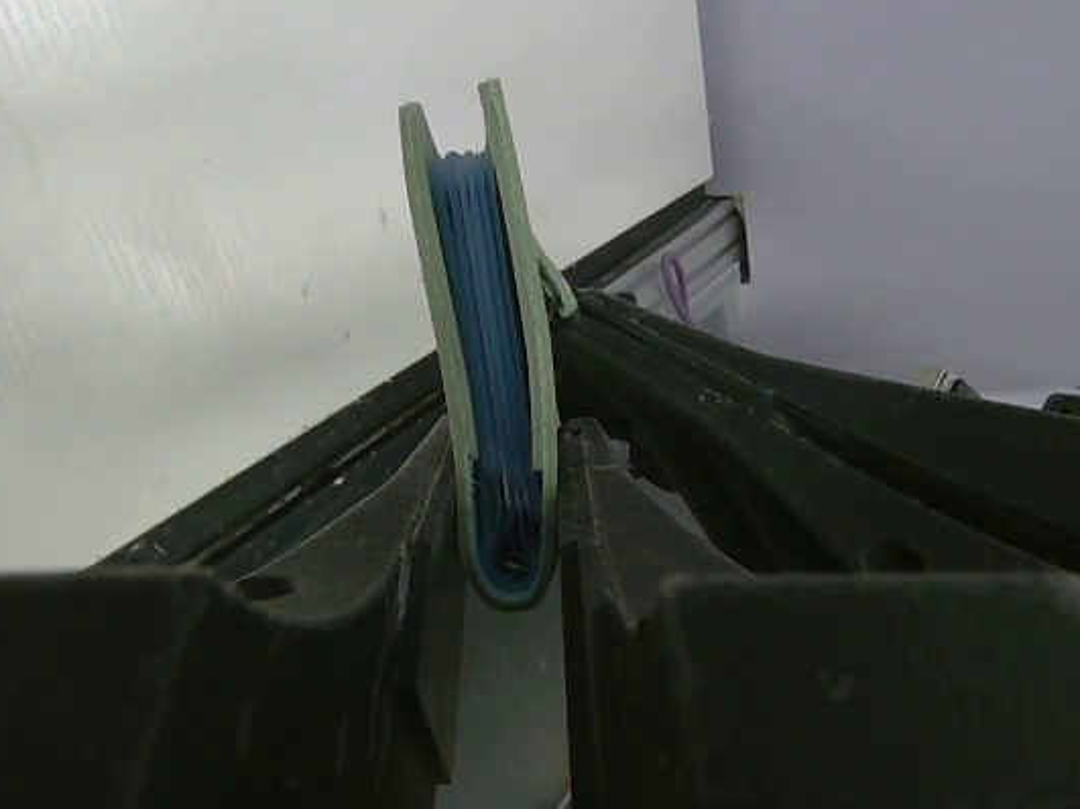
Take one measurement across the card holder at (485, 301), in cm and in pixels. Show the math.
Actual span ≈ 6.4 cm
Edges: (477, 153), (544, 589)
Span in pixels = √((544 - 477)² + (589 - 153)²) = 441 px
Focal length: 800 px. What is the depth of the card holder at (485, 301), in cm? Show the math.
Depth = focal length · actual span / span in pixels = 800 · 6.4 / 441 = 11.6 cm
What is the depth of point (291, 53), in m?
0.379
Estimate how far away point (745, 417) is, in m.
0.146
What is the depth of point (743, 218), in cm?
78.1
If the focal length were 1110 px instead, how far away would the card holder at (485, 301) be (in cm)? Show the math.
Depth = focal length · actual span / span in pixels = 1110 · 6.4 / 441 = 16.1 cm
